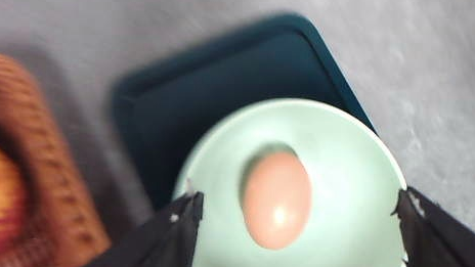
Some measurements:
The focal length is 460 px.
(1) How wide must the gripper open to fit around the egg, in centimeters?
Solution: 4.5cm
